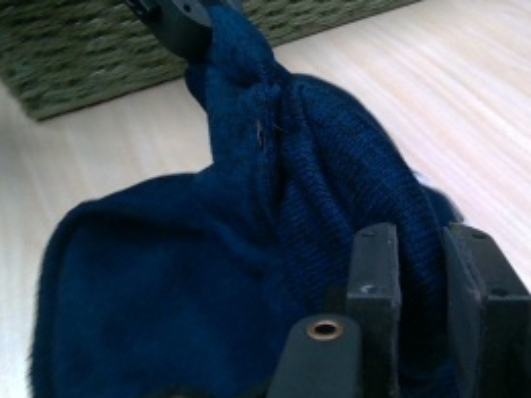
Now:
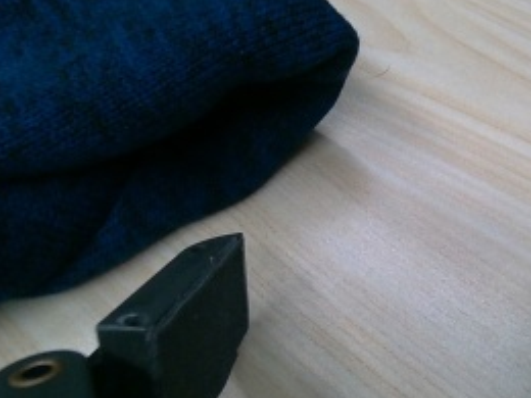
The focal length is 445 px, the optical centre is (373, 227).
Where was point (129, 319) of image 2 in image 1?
on the gripper
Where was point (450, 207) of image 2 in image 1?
out of view
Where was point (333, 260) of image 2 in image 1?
out of view
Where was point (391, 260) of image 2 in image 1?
out of view
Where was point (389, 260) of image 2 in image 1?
out of view
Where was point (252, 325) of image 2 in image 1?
out of view
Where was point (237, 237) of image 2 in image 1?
on the gripper
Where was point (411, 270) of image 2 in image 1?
out of view
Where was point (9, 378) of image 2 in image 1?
on the gripper
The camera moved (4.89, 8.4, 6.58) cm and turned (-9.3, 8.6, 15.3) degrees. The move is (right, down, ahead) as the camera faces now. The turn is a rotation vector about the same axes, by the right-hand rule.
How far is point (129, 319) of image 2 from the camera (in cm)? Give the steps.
Match in image 1: it moves with the camera, so can't triangulate
Depth: about 5.8 cm
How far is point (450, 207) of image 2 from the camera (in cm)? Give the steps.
Match in image 1: out of view, so can't triangulate
Depth: about 11.9 cm
